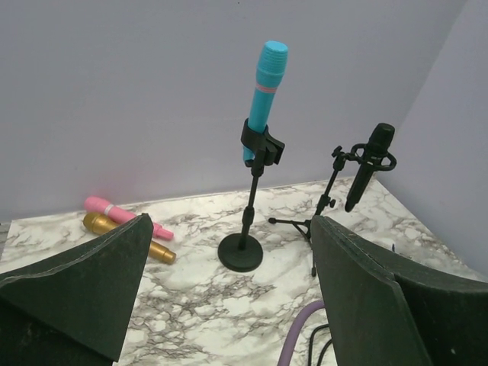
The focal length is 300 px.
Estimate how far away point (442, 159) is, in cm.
88.3
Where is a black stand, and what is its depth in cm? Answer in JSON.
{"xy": [239, 251], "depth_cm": 71.3}
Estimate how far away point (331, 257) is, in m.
0.12
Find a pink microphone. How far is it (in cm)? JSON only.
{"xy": [99, 205], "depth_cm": 72.3}
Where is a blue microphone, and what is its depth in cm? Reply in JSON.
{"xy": [271, 64], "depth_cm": 44.6}
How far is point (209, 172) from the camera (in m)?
0.84
